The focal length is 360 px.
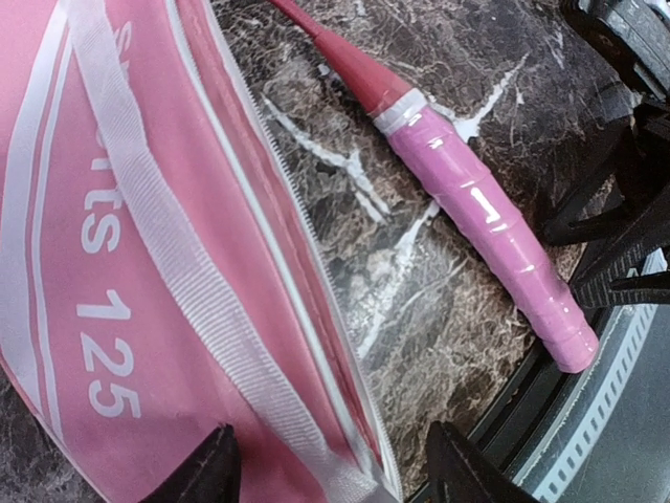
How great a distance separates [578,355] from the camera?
15.2 centimetres

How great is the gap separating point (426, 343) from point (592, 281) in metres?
0.079

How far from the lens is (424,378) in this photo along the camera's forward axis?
0.149 metres

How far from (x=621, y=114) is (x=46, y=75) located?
401mm

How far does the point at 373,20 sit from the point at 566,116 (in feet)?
0.488

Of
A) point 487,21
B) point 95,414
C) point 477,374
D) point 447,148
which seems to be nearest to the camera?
point 95,414

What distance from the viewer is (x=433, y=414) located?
5.90 inches

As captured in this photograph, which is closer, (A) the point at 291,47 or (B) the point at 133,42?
(B) the point at 133,42

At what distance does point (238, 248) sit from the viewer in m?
0.115

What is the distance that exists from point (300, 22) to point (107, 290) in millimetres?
127

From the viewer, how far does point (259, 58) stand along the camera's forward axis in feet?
0.446

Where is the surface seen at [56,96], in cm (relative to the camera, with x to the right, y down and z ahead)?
(-10.8, -6.2, 10.6)

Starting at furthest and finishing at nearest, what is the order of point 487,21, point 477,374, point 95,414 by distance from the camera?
1. point 487,21
2. point 477,374
3. point 95,414

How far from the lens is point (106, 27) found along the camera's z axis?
0.359ft

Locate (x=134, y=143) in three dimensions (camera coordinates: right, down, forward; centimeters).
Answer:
(-6.8, -3.9, 11.1)

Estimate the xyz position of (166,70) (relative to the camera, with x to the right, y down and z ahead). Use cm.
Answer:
(-6.0, -6.9, 11.5)

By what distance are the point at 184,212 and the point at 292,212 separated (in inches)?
1.54

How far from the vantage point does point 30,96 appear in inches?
4.02

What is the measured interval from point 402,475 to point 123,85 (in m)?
0.205

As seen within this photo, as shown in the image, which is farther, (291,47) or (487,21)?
(487,21)

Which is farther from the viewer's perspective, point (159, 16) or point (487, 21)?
point (487, 21)

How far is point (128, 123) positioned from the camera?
0.111 metres

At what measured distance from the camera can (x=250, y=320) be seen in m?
0.114
